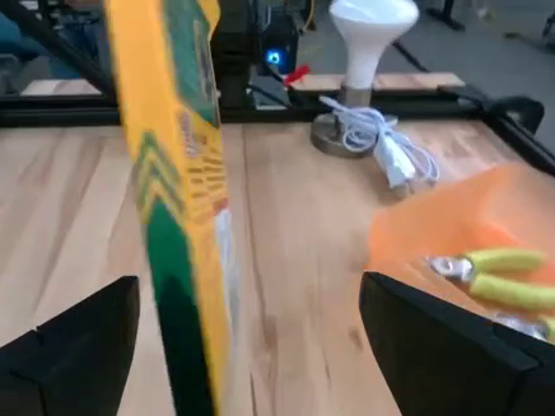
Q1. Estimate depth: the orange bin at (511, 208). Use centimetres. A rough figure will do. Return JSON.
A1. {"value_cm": 39}

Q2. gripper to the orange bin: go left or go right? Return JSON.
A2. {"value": "right"}

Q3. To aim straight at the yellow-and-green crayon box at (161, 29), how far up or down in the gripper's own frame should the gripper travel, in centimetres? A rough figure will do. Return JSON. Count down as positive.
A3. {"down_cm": -6}

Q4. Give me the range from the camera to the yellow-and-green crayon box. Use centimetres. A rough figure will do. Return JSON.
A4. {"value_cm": 7}

